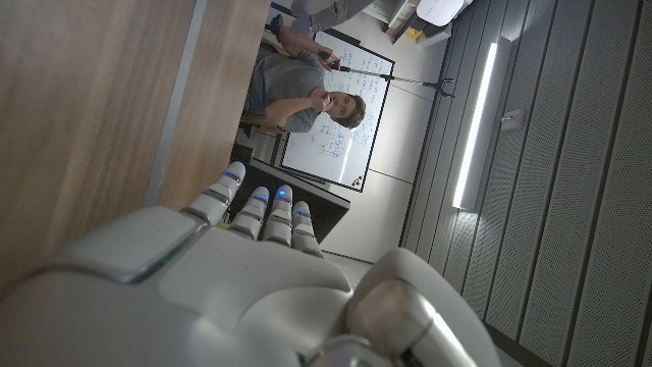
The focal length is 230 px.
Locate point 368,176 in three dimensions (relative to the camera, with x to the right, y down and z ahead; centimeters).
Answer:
(47.3, -11.4, 228.4)

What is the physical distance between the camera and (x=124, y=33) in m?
0.134

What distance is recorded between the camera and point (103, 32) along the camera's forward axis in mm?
120

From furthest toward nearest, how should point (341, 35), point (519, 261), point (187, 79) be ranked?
point (341, 35)
point (519, 261)
point (187, 79)

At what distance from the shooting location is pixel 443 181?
78.64 inches

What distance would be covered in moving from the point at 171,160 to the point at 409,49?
9.078 feet

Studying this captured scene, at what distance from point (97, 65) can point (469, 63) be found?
2.641m

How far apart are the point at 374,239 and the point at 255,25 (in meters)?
2.167

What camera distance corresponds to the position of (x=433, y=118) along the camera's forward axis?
235.7cm

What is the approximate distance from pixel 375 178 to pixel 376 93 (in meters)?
0.755

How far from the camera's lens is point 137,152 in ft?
0.559

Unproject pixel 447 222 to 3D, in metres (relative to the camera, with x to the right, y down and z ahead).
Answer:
(1.033, 0.255, 1.849)

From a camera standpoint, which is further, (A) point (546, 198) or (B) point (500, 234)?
(B) point (500, 234)

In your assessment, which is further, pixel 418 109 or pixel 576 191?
pixel 418 109

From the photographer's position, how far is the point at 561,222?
116.3 centimetres

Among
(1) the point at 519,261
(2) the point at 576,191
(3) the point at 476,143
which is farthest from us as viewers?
(3) the point at 476,143

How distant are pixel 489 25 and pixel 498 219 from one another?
1.595 meters

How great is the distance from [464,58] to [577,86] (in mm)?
1105

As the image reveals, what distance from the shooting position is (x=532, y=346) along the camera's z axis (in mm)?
1152

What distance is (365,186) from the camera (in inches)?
89.79

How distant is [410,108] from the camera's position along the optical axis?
235.5cm

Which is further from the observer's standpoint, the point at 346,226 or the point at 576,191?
the point at 346,226

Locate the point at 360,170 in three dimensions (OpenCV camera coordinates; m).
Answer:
(0.350, -0.153, 2.050)
